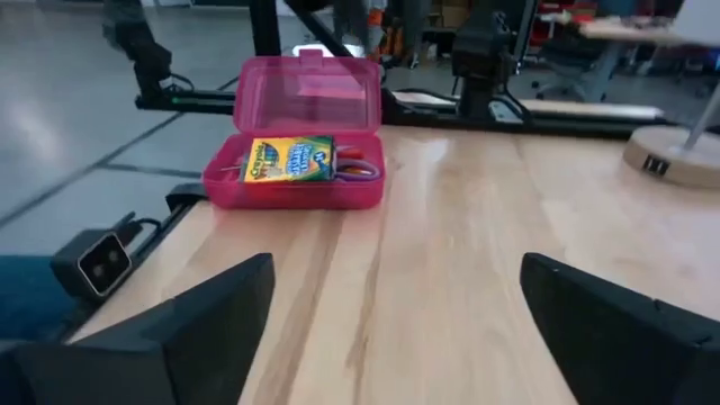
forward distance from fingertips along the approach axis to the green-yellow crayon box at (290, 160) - 12.6 in
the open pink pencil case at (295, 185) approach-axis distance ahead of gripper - 11.7 in
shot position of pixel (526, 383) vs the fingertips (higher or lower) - lower
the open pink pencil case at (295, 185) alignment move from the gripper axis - left by 3.4 in, down by 2.7 in
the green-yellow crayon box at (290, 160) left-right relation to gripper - left
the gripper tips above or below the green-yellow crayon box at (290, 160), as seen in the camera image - below
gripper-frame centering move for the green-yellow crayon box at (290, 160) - left by 3.7 in, down by 1.8 in
